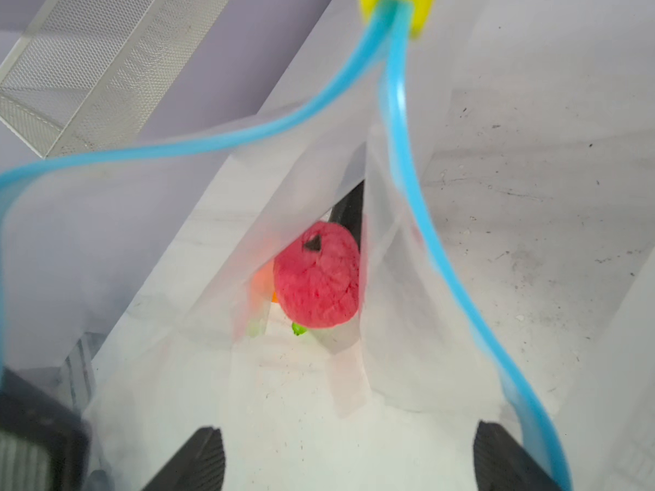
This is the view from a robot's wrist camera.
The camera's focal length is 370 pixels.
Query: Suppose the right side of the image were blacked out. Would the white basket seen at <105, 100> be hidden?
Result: No.
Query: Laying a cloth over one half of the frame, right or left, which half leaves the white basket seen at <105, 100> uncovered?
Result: Right.
